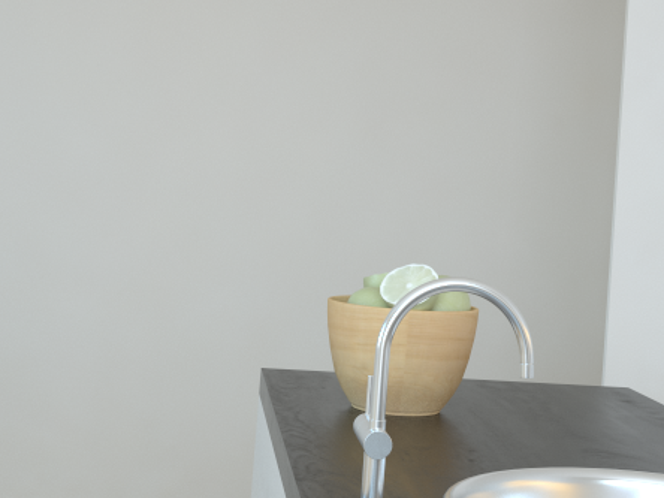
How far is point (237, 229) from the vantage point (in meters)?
4.33

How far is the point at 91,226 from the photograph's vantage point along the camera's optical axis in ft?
14.1

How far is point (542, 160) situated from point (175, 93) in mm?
1236

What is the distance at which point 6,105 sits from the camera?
13.9ft

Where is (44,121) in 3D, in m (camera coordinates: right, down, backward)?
(-0.92, -0.41, -4.25)

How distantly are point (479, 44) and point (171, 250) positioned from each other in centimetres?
122

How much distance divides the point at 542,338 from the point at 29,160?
1.77 m

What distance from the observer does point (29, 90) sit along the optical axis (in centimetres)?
425

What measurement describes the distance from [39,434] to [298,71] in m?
1.41

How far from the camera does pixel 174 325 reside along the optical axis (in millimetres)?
4327

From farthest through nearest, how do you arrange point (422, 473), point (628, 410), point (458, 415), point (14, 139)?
point (14, 139), point (628, 410), point (458, 415), point (422, 473)

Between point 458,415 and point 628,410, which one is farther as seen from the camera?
point 628,410

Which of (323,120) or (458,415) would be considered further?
(323,120)

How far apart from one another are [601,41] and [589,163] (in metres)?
0.42

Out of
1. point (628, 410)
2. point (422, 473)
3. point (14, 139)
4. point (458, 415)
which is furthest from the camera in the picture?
point (14, 139)

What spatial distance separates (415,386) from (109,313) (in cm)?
271

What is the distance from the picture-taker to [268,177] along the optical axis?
433cm

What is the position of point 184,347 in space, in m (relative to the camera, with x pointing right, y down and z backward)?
(-0.47, 0.31, -4.33)

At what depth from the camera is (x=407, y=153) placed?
437 centimetres

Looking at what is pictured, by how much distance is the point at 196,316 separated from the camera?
4332 mm

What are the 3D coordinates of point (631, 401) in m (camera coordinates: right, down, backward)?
(0.46, 0.23, -2.02)

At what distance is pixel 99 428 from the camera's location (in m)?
4.32

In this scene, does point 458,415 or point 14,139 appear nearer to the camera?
point 458,415
